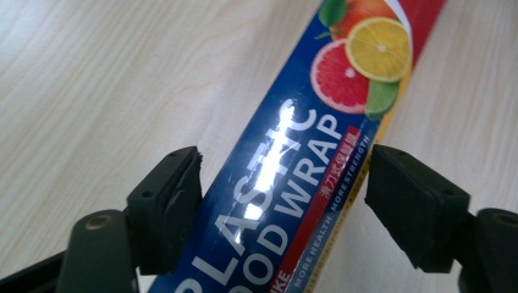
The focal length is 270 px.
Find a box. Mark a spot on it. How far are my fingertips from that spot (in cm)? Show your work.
Where the fingertips would meet: pixel (281, 164), depth ≈ 11.4 cm
Box: pixel (282, 191), depth ≈ 8.8 cm
Ahead = object depth − fingertip depth = 8.8 − 11.4 = -2.6 cm
Right of the fingertips ≈ -0.2 cm
Down from the fingertips ≈ 0.7 cm
Straight-line distance = √(ahead² + right² + down²) = √((-2.6)² + (-0.2)² + 0.7²) = 2.7 cm
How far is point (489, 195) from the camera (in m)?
0.16
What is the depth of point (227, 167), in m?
0.09
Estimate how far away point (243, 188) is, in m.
0.08
